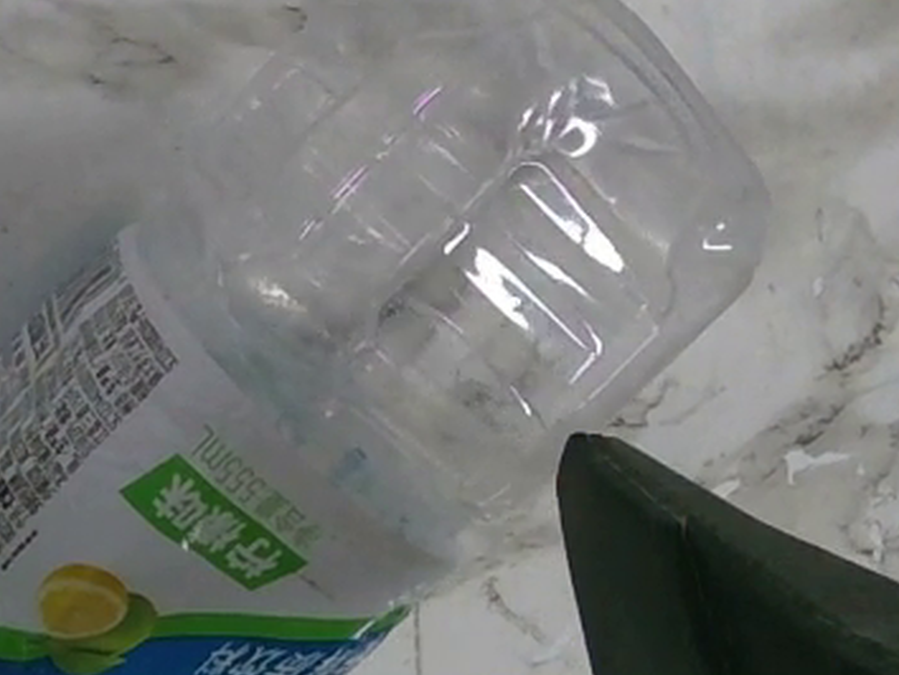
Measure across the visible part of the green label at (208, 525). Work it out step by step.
Actual span ≈ 2.2 cm
Edges: (149, 476), (273, 580)
Span in pixels = √((273 - 149)² + (580 - 476)²) = 162 px
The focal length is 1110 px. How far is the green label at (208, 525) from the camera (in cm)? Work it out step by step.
Depth = focal length · actual span / span in pixels = 1110 · 2.2 / 162 = 15.1 cm
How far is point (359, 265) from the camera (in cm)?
19.7
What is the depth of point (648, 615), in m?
0.116
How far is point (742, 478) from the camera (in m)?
0.249
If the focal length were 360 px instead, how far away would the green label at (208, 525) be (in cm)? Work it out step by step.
Depth = focal length · actual span / span in pixels = 360 · 2.2 / 162 = 4.9 cm
